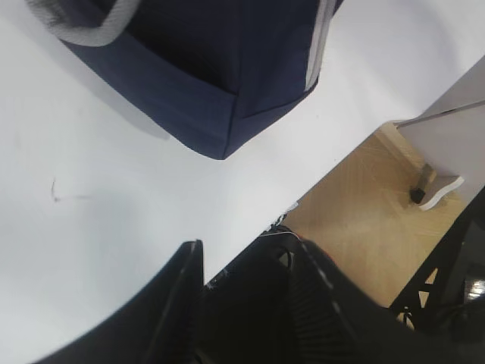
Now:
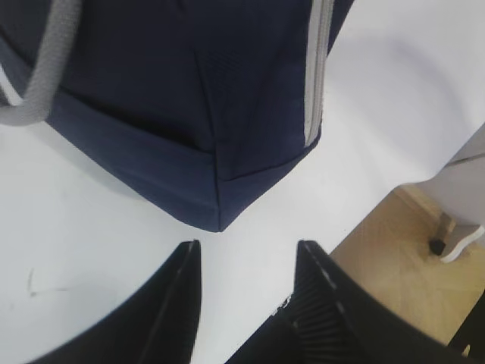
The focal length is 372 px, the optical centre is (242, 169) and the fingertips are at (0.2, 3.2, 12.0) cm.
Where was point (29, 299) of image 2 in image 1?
[53, 203]
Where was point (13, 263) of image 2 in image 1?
[36, 171]
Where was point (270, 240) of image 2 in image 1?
[265, 170]
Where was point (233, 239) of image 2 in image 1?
[231, 166]
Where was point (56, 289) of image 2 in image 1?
[76, 196]
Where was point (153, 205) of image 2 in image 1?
[164, 131]
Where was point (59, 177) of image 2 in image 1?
[72, 96]
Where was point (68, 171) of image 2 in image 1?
[80, 91]
